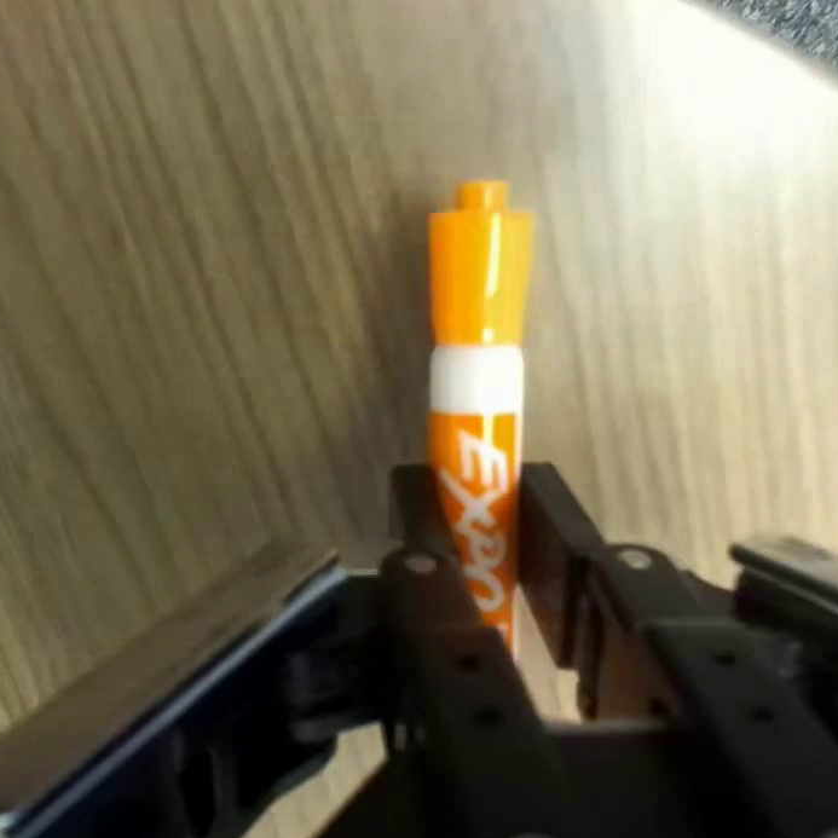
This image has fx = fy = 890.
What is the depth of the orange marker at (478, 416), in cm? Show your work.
Real size ≈ 1.7 cm
Edges: (429, 416), (520, 417)
Size in the image = sqrt((520 - 429)^2 + (417 - 416)^2) = 91 px
Depth = focal length * real size / size in the image = 890 * 1.7 / 91 = 16.6 cm
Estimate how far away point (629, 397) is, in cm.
20.1
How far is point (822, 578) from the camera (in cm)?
12.0
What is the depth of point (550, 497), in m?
0.153
